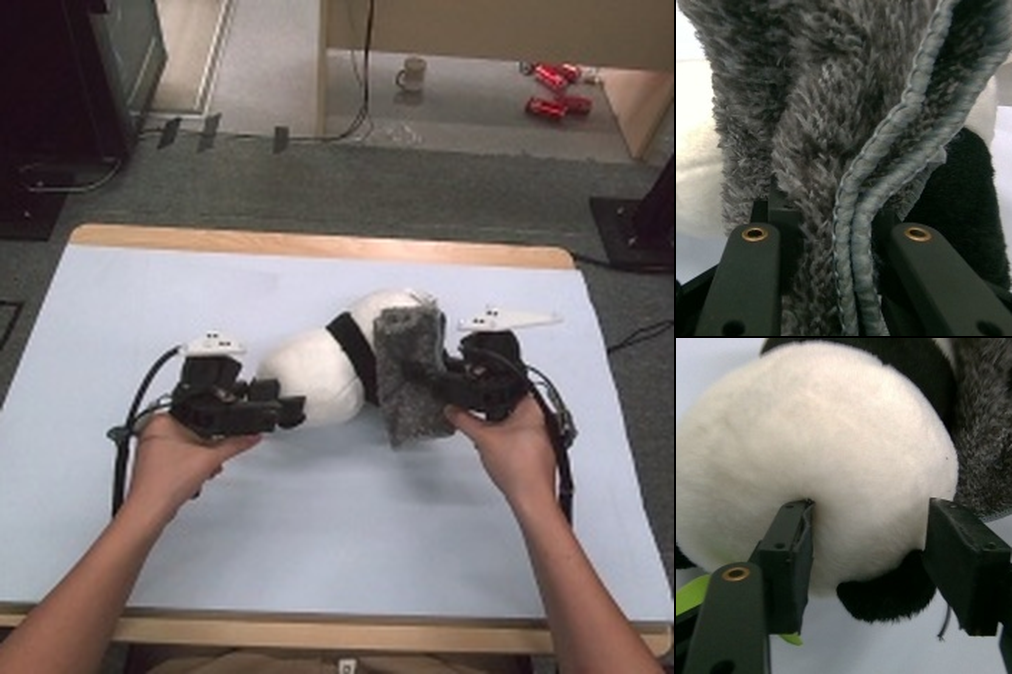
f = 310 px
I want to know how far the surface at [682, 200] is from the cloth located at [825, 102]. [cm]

They're about 10.9 cm apart.

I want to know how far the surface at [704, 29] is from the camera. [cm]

Close to 7.9 cm.

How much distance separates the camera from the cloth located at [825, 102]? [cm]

Estimated at 7.8 cm.

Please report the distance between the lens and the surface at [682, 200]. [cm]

It's 14.8 cm away.

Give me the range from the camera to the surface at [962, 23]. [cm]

Its depth is about 7.3 cm.

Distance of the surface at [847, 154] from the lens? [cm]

The surface at [847, 154] sits about 8.0 cm away.

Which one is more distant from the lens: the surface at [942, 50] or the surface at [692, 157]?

The surface at [692, 157] is the more distant one.

